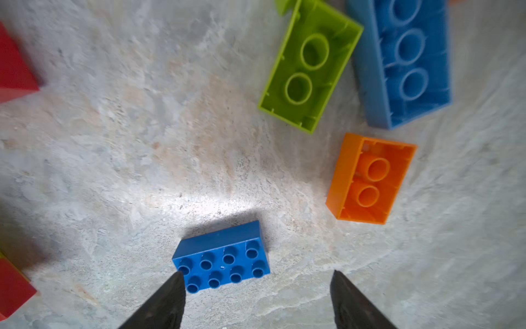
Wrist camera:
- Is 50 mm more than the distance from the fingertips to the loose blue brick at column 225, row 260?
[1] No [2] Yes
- [2]
